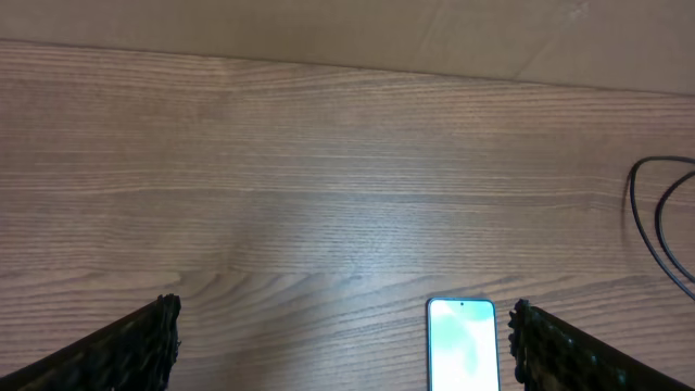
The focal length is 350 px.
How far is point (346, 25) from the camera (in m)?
0.38
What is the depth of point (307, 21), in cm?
37.5
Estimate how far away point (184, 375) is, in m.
0.34
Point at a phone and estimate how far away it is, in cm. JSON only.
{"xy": [462, 325], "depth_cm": 37.7}
